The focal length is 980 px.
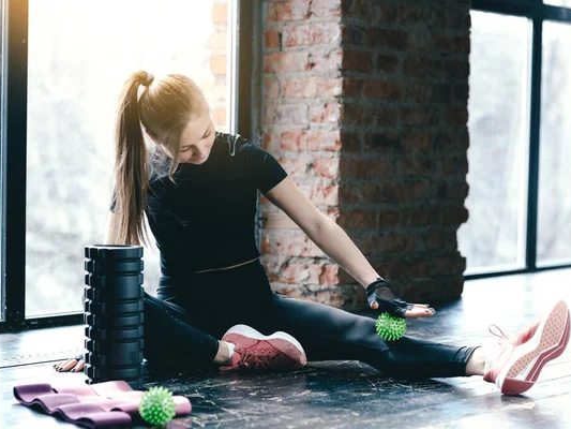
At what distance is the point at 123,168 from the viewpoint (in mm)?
2577

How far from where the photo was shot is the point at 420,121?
407 cm

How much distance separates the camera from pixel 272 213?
391 cm

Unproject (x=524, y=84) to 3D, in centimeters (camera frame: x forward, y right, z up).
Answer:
(509, 124, 68)

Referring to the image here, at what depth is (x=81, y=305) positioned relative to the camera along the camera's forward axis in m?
3.48

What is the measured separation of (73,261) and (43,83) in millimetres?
634

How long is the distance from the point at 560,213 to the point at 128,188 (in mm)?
3445

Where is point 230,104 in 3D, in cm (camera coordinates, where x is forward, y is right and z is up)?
(388, -22, 44)

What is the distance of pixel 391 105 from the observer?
394cm

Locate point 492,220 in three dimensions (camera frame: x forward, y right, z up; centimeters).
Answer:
(497, 105, -3)

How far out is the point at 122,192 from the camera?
8.44ft

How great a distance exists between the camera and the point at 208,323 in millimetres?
2718

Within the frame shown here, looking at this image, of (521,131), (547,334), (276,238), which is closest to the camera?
(547,334)

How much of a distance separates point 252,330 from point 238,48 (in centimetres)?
154

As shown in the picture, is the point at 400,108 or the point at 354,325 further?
the point at 400,108

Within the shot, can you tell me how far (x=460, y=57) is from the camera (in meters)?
4.22

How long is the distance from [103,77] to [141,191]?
101 cm

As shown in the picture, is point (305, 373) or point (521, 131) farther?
point (521, 131)

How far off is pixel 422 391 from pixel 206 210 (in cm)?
76

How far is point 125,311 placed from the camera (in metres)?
2.34

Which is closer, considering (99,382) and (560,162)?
(99,382)

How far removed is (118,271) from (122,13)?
4.86ft

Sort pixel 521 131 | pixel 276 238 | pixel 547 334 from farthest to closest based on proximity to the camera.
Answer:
pixel 521 131
pixel 276 238
pixel 547 334
